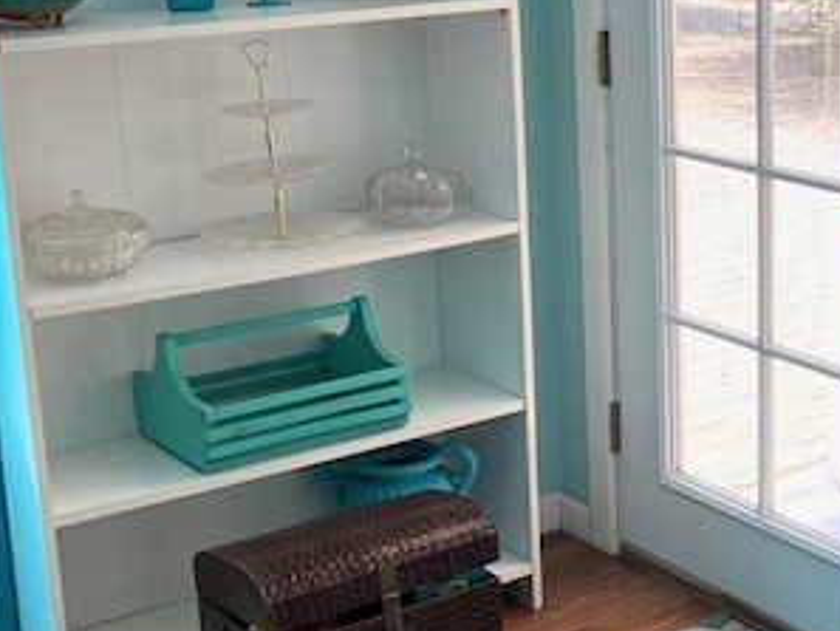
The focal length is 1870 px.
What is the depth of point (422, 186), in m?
3.295
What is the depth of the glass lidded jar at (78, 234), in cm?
290.2
